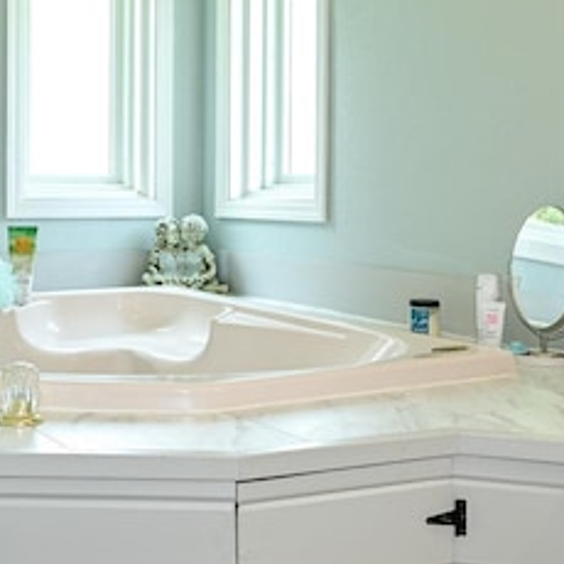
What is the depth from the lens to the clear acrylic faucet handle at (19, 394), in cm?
149.4
